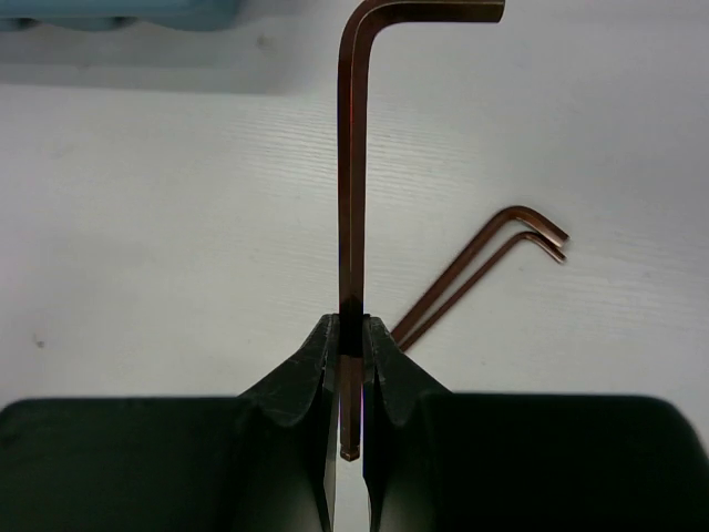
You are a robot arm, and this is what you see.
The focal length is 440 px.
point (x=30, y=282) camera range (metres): 0.429
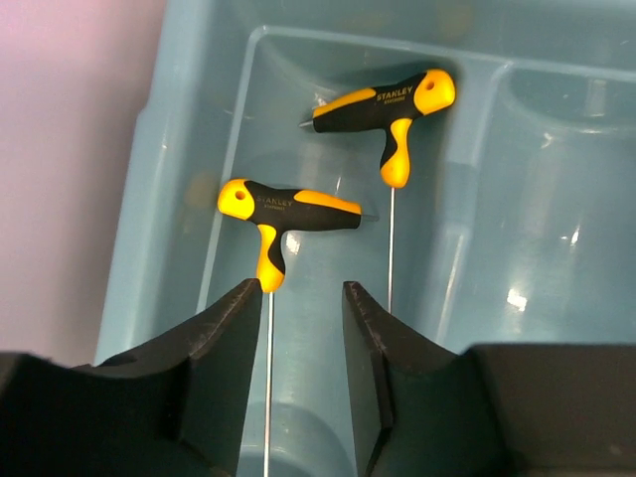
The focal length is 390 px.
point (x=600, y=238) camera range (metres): 0.196
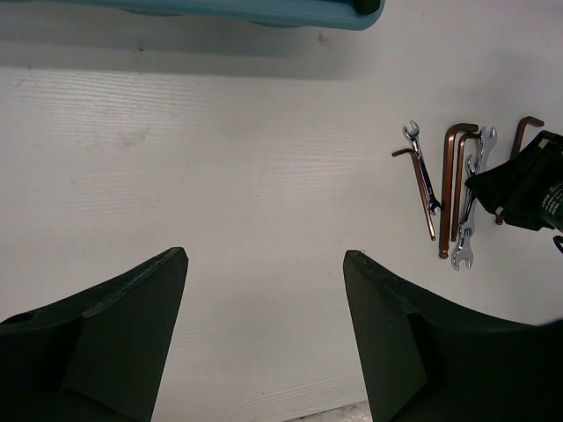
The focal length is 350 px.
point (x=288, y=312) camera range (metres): 0.391
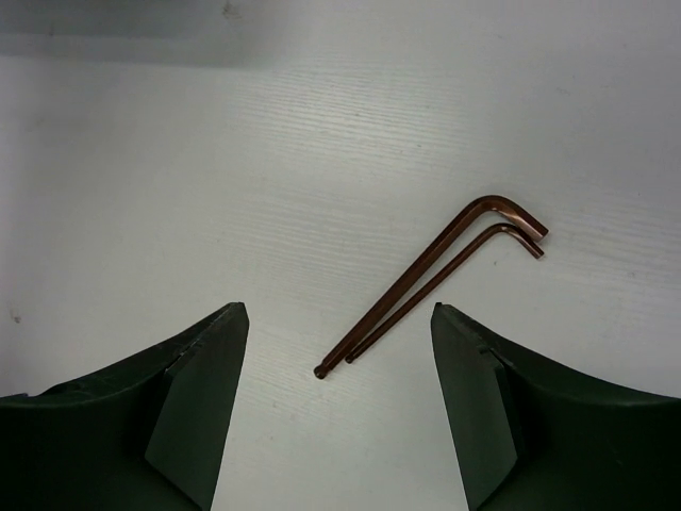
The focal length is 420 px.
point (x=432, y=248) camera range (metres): 0.267
